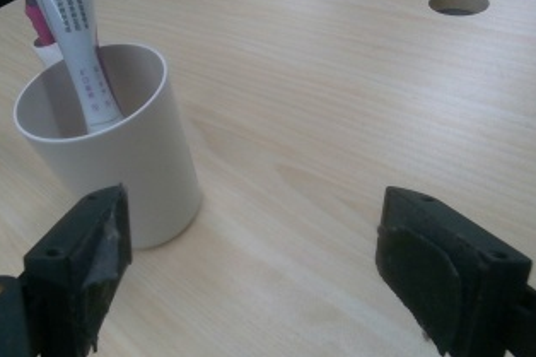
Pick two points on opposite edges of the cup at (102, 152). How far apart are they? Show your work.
True size: about 6.5 cm
Endpoints: (50, 167), (182, 132)
Apparent size = sqrt((182 - 50)^2 + (167 - 132)^2) = 137 px
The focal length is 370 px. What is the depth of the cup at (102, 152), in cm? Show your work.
Distance from the camera = focal length * true size / apparent size = 370 * 6.5 / 137 = 17.6 cm
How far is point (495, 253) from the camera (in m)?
0.07
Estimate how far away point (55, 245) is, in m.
0.07
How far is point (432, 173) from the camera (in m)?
0.23
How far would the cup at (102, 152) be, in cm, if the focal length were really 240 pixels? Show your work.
Distance from the camera = focal length * true size / apparent size = 240 * 6.5 / 137 = 11.4 cm
